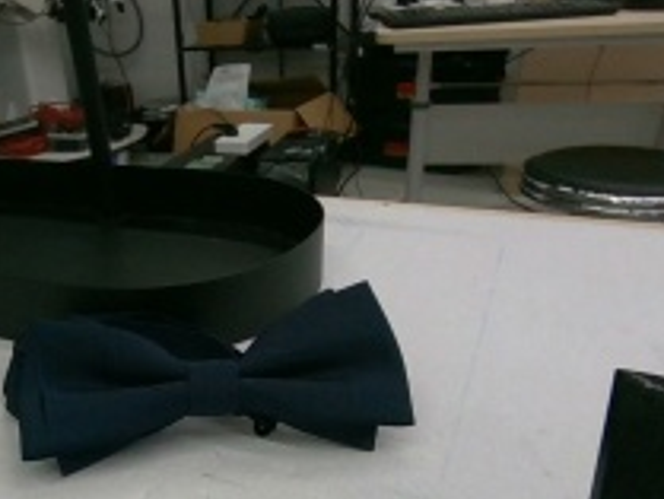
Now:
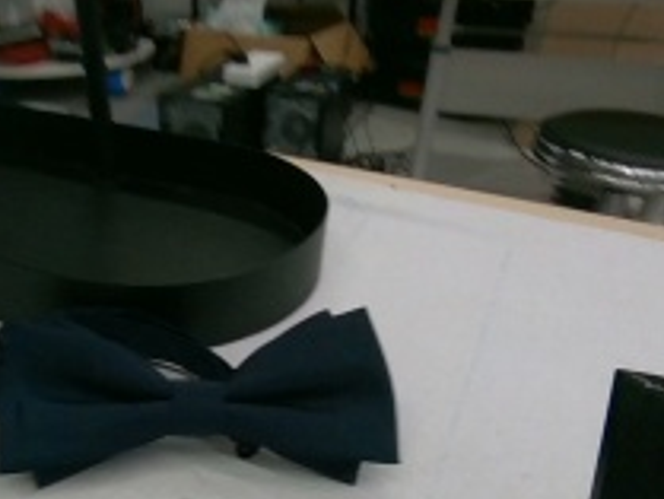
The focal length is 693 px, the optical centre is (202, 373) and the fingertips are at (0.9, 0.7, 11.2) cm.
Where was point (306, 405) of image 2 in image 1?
[319, 376]
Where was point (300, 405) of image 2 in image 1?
[312, 376]
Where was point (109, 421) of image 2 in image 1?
[128, 404]
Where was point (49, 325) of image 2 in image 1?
[61, 320]
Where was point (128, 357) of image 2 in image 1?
[141, 342]
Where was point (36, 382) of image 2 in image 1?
[55, 375]
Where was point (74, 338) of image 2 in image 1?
[87, 330]
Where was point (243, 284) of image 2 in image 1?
[248, 283]
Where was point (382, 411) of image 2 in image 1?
[394, 377]
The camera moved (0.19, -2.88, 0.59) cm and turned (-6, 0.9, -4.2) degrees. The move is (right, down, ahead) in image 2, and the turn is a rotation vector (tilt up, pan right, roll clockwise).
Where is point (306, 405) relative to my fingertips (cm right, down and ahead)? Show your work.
Same point in image 1: (319, 376)
Lens distortion: small
Without the rotation = (319, 376) rotated by (6, -0.9, 4.2) degrees = (310, 312)
Shift in y = 312 - 405 = -93 px
Pixels from centre = 312 - 373 = -61 px
Depth = (focal length · move down - pixels from centre · move ahead) / shift = (693 · (-2.88) - (-61) · 0.59) / (-93) = (-1995.84 - (-35.99)) / (-93) = -1959.85 / (-93) = 21.1 cm
Right of the camera = (x - centre x) · depth / focal length = (306 - 202) · 21.1 / 693 = 3.2 cm
Down from the camera = (y - centre y) · depth / focal length = (405 - 373) · 21.1 / 693 = 1.0 cm
Offset = (right, down, depth) - fingertips = (3.2, 1.0, 21.1) - (0.9, 0.7, 11.2) = (2.3, 0.3, 9.9) cm
Between the fingers? no
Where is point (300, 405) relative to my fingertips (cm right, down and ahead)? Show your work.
Same point in image 1: (312, 376)
Lens distortion: small
Without the rotation = (312, 376) rotated by (6, -0.9, 4.2) degrees = (303, 311)
Shift in y = 311 - 405 = -94 px
Pixels from centre = 311 - 373 = -62 px
Depth = (focal length · move down - pixels from centre · move ahead) / shift = (693 · (-2.88) - (-62) · 0.59) / (-94) = (-1995.84 - (-36.58)) / (-94) = -1959.26 / (-94) = 20.8 cm
Right of the camera = (x - centre x) · depth / focal length = (300 - 202) · 20.8 / 693 = 2.9 cm
Down from the camera = (y - centre y) · depth / focal length = (405 - 373) · 20.8 / 693 = 1.0 cm
Offset = (right, down, depth) - fingertips = (2.9, 1.0, 20.8) - (0.9, 0.7, 11.2) = (2.0, 0.3, 9.6) cm
Between the fingers? no
